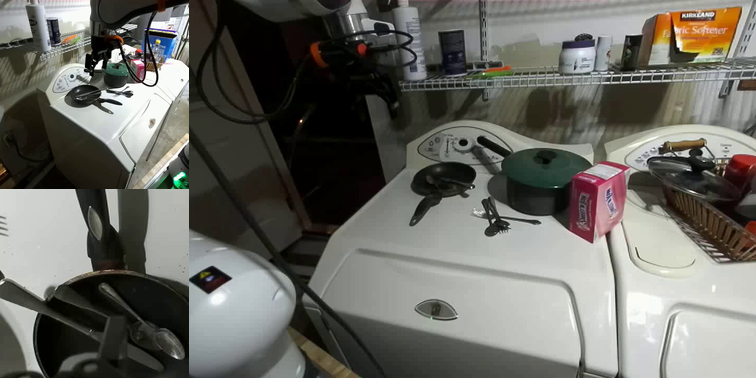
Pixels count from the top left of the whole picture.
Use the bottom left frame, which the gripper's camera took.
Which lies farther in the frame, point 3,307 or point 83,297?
point 3,307

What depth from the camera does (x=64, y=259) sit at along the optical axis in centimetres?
45.6

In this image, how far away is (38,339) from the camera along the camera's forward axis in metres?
0.468

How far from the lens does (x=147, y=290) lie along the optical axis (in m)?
0.423

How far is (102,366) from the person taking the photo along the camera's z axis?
0.118 m

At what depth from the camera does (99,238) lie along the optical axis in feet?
1.250

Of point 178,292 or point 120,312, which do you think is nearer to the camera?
point 178,292

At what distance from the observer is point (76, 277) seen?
16.69 inches

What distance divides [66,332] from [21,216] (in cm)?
14.5

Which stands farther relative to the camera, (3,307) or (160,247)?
(3,307)

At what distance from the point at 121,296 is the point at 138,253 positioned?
53 mm

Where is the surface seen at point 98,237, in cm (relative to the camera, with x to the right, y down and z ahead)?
(0.5, -4.6, 38.0)

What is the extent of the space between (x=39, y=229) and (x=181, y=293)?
0.180m

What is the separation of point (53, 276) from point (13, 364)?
145mm

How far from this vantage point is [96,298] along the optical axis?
43.3cm

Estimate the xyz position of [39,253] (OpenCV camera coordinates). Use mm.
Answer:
(-62, -35, 459)

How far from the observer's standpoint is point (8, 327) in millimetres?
507
